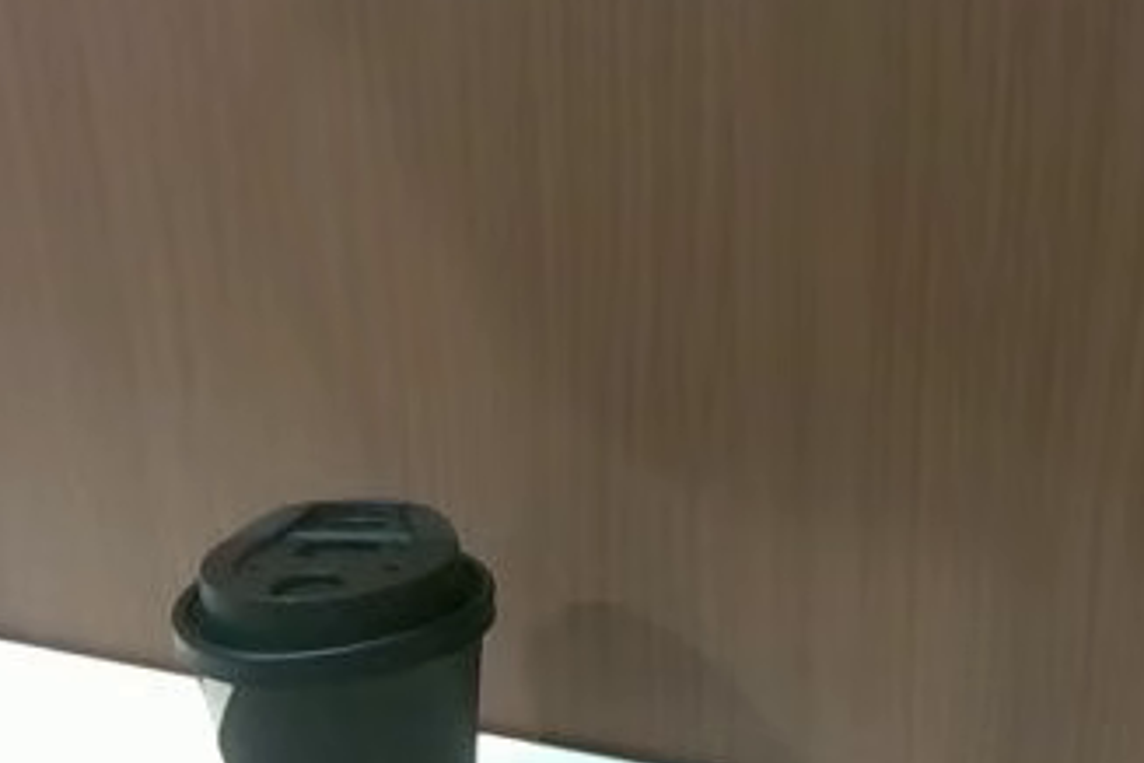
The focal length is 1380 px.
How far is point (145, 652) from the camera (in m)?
0.560
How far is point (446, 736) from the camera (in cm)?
38.5
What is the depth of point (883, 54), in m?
0.380
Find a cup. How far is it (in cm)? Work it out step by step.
Location: (334, 624)
Edges: (221, 755), (477, 670)
Size in the image = √((477 − 221)² + (755 − 670)²) = 270 px
Actual size ≈ 7.3 cm
Distance = focal length × actual size / size in the image = 1380 × 7.3 / 270 = 37.3 cm
